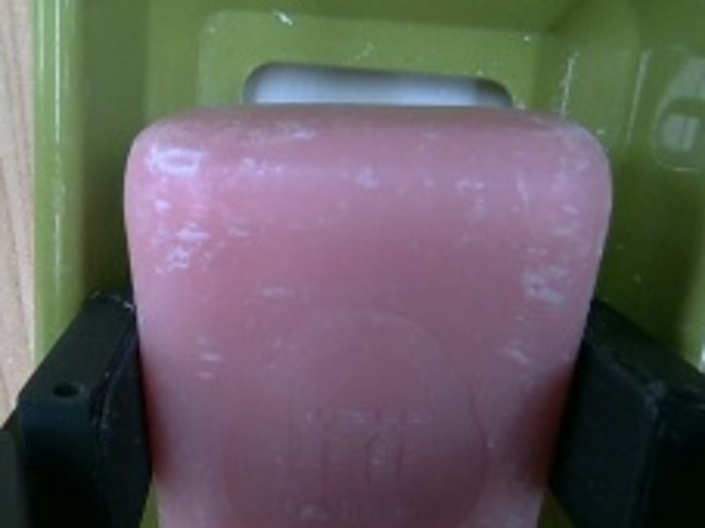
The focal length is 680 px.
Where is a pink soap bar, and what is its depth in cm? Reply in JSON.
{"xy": [368, 237], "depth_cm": 6.7}
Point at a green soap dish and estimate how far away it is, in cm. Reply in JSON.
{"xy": [632, 38], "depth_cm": 9.9}
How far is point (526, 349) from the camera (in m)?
0.071
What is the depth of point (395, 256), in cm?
6.7
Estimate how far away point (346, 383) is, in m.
0.071
